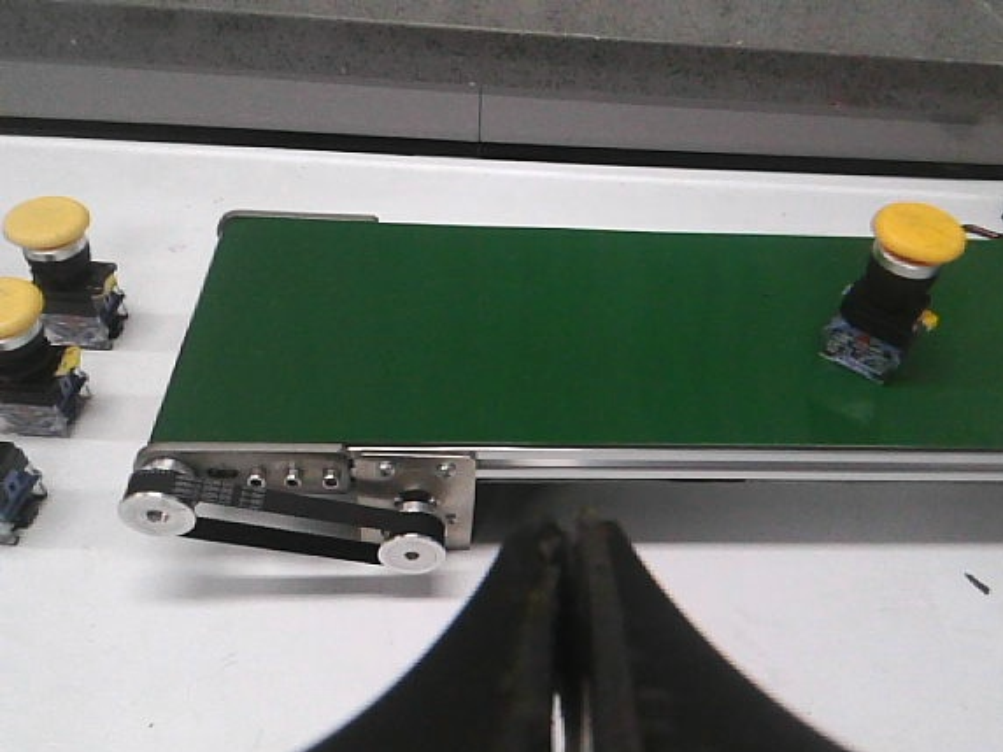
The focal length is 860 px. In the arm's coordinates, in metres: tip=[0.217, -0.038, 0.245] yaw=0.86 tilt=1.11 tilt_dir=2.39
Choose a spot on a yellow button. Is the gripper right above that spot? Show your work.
Yellow button: pixel (44, 223)
Where the gripper would land: below the image
Error right in the image ≈ -0.227 m
Error up in the image ≈ 0.282 m
Image right, in the arm's axes = (cos(yaw), sin(yaw)) = (cos(0.86), sin(0.86)) = (0.652, 0.758)
Image up, in the arm's axes = (-sin(yaw), cos(yaw)) = (-0.758, 0.652)
Move = error right × image right + error up × image up = -0.227 × (0.652, 0.758) + 0.282 × (-0.758, 0.652) = (-0.362, 0.012) m
Goal = tip + move = (0.217, -0.038) + (-0.362, 0.012) = (-0.145, -0.026) m
Length of the move = √((-0.362)² + 0.012²) = 0.362 m
Lined up (within 0.02 m)? 0.362 ≥ 0.02, so no
